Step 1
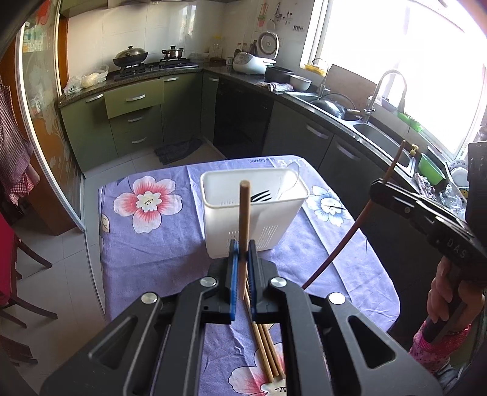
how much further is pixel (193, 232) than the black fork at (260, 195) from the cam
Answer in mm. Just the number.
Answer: 117
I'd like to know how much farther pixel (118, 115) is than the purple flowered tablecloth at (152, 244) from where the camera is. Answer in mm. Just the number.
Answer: 772
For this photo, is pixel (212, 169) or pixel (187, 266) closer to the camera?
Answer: pixel (187, 266)
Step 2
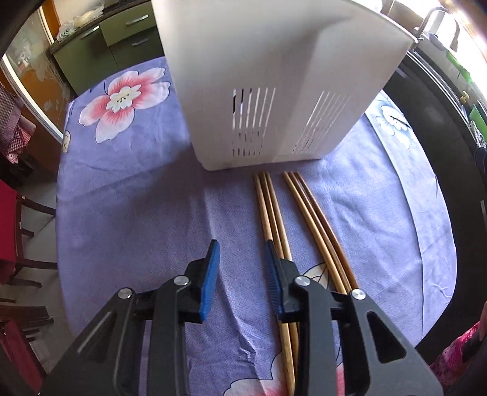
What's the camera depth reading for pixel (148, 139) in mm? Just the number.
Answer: 188
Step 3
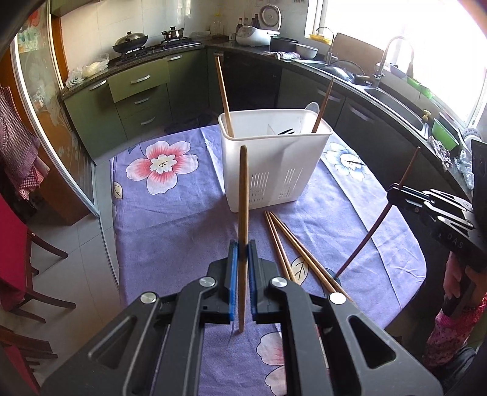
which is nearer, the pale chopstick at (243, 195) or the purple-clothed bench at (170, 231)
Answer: pale chopstick
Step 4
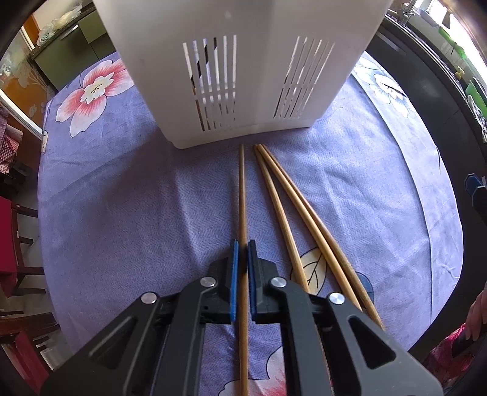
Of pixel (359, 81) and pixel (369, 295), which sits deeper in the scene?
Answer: pixel (359, 81)
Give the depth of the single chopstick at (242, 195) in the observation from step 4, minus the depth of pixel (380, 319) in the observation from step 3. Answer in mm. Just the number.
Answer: -70
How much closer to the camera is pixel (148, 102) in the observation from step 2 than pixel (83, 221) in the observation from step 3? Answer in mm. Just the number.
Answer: 837
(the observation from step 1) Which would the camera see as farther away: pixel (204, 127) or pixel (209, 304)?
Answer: pixel (204, 127)
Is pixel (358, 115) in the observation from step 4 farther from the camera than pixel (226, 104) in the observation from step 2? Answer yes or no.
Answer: Yes.
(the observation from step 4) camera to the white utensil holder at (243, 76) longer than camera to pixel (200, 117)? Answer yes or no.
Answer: No.
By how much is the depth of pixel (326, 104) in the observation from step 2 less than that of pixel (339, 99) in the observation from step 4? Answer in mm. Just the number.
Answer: 72
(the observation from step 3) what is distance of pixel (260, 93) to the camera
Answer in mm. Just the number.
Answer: 1087
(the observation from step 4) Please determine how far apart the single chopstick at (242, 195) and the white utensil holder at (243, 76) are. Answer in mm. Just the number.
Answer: 82
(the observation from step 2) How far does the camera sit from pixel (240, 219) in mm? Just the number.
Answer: 163
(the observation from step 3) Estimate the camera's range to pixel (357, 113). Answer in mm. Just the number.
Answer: 628
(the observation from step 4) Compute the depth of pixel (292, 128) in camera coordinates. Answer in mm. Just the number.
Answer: 157
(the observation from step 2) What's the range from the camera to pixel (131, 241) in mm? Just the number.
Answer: 151
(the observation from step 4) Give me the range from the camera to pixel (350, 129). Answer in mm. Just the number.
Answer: 164
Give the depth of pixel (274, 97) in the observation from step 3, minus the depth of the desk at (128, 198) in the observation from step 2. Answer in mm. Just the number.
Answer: 848
